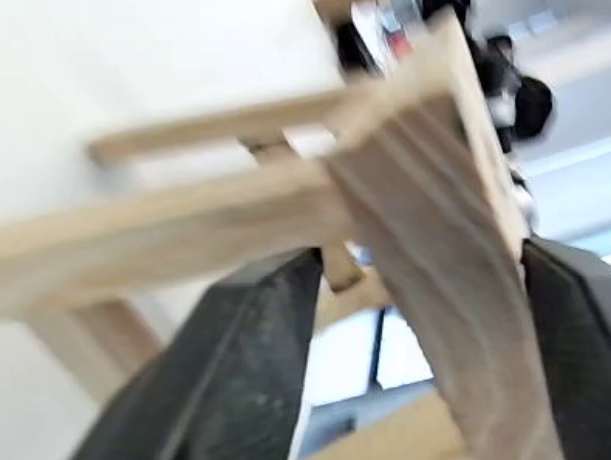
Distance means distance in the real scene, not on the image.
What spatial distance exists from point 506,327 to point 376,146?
0.046 m

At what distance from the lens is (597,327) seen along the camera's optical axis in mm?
57

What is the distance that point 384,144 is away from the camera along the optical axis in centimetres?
8.1

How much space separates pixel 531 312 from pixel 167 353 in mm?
65

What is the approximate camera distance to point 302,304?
0.092m

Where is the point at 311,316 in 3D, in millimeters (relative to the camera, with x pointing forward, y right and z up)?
(96, 1, -18)

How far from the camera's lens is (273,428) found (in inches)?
2.91

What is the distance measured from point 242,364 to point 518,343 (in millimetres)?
59

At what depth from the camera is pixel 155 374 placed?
6.3cm

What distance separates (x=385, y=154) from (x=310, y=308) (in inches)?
1.37

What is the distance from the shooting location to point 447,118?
77 millimetres

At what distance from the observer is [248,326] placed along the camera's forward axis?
0.069 metres

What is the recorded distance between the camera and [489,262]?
8.7 centimetres

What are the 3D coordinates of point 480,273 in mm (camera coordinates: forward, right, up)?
(88, 34, -9)

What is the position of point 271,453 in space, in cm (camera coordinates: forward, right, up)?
(7.3, -0.5, -3.4)

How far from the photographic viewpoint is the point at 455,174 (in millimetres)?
80
